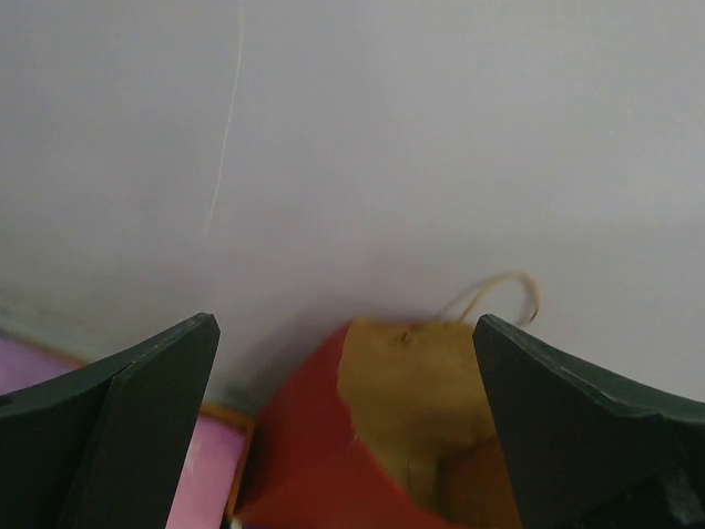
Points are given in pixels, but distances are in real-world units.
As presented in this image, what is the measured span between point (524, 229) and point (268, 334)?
294 mm

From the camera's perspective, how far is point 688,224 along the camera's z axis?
1.216ft

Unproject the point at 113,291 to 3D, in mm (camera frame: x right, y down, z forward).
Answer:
(-259, 29, 466)

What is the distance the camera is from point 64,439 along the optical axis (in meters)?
0.072

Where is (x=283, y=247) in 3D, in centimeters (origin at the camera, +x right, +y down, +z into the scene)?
(-6.6, -1.6, 41.2)

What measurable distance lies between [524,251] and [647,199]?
0.106m

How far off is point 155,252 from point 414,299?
10.37 inches

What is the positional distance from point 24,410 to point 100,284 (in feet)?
1.477

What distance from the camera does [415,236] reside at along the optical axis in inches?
15.53

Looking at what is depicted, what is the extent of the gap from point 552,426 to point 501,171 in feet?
0.951

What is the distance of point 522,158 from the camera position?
342mm

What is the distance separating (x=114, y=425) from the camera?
0.284ft

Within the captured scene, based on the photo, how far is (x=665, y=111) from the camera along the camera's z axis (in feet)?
1.032

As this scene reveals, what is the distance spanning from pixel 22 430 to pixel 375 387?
472 mm

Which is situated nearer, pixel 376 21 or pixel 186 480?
pixel 376 21

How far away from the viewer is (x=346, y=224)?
0.391 meters

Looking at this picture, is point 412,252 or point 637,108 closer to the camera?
point 637,108

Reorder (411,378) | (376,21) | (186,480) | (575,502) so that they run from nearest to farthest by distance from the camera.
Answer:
1. (575,502)
2. (376,21)
3. (186,480)
4. (411,378)

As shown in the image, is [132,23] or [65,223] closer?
[132,23]

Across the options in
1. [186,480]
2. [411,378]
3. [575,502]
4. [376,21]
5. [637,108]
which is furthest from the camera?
[411,378]

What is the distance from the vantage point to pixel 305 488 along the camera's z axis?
37.0 cm

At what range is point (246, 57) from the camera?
0.308m

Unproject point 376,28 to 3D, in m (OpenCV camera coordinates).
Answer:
(0.016, -0.160, 0.293)
